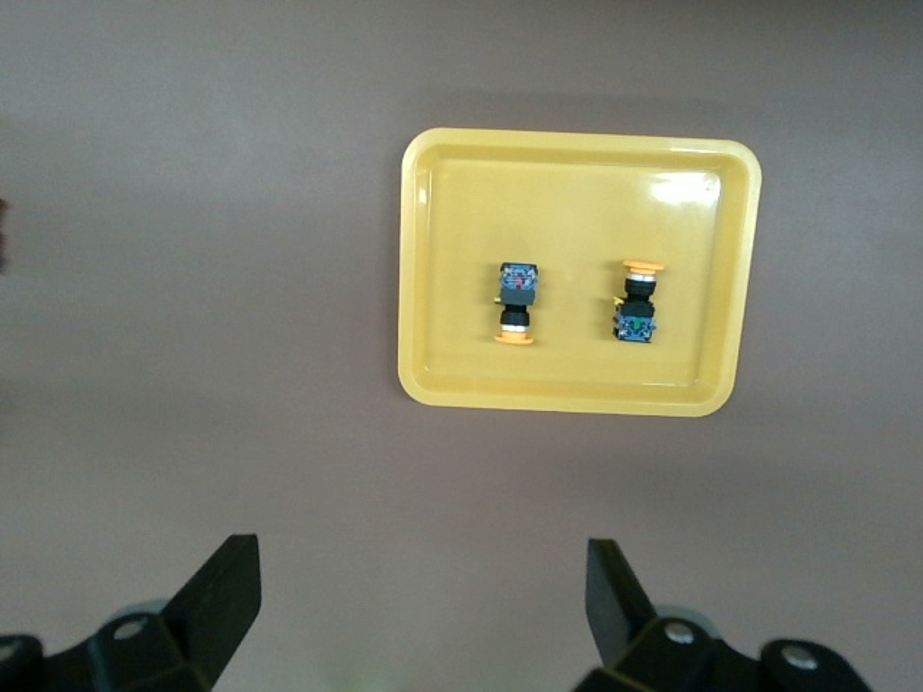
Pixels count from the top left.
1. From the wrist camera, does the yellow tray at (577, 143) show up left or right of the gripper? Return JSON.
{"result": "right"}
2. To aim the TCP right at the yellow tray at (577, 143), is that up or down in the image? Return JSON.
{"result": "up"}
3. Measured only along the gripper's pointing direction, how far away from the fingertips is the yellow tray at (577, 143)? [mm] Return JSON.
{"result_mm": 380}
